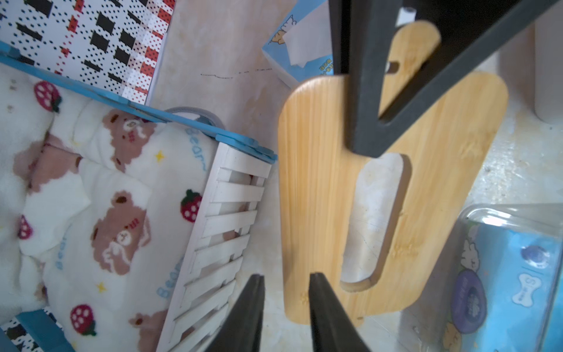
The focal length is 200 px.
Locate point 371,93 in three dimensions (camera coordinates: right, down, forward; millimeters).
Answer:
(32, -28, 74)

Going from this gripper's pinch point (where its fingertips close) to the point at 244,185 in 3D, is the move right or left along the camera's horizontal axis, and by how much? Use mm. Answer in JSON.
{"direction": "left", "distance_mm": 45}

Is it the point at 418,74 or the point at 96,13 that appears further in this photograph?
the point at 96,13

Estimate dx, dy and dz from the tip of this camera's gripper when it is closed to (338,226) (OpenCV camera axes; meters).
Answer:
(0.030, -0.024, 0.014)

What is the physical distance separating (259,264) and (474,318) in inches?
8.53

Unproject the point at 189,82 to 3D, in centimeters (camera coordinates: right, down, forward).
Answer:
(-16.4, -14.8, 34.1)

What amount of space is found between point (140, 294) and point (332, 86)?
280 millimetres

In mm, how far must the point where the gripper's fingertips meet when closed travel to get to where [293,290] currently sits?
36

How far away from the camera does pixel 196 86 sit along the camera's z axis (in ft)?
1.101

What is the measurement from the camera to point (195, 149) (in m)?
0.225

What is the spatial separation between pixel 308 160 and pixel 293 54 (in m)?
0.131

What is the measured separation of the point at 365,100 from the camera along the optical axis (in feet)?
0.245

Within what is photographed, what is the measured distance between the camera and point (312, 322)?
8.6 centimetres

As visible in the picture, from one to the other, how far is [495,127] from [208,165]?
0.759 feet

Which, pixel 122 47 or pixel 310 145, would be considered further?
pixel 122 47

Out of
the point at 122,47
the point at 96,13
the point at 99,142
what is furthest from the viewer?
the point at 122,47

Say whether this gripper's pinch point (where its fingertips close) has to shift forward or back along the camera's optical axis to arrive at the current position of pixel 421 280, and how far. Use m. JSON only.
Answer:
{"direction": "forward", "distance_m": 0.043}

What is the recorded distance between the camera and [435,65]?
0.072 meters

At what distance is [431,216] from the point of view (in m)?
0.116

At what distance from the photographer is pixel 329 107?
3.24 inches

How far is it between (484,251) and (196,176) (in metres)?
0.280

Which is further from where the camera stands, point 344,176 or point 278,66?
point 278,66

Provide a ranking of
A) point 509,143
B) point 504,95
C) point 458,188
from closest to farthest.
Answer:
point 504,95 → point 458,188 → point 509,143

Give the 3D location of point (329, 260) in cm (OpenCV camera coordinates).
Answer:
(2.7, 4.8, 11.8)

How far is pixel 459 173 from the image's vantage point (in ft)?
0.341

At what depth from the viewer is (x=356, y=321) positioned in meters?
0.148

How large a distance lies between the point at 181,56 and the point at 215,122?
0.154m
